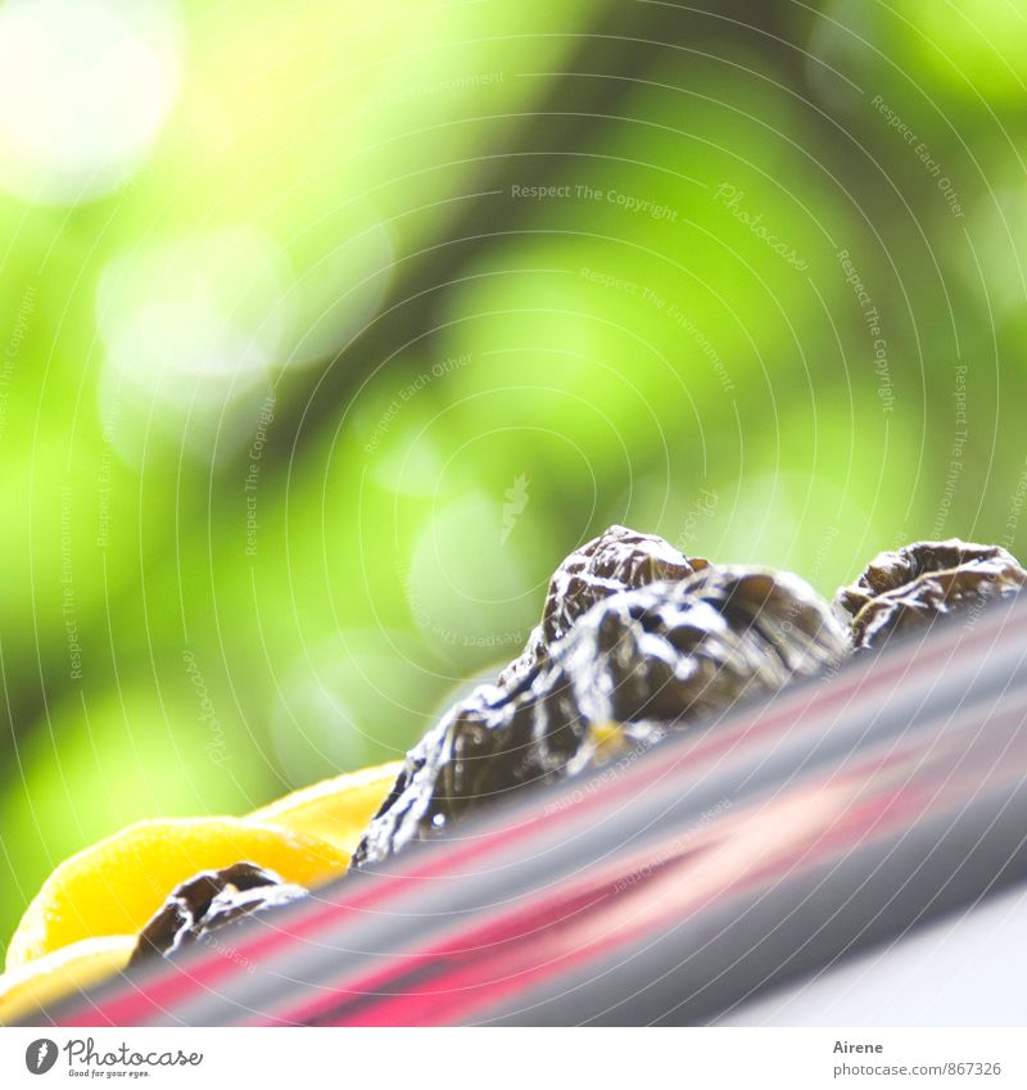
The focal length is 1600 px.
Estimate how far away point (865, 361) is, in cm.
25.3
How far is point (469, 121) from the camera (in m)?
0.26
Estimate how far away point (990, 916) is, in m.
0.21
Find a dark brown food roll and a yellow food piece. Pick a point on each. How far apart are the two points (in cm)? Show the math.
Dark brown food roll: pixel (611, 692), depth ≈ 19.7 cm
Yellow food piece: pixel (334, 805), depth ≈ 22.8 cm
Gap in the image plane ≈ 4.2 cm
Depth gap = 22.8 − 19.7 = 3.1 cm
Straight-line distance = √(gap in the image plane² + depth gap²) = √(4.2² + 3.1²) = 5.2 cm
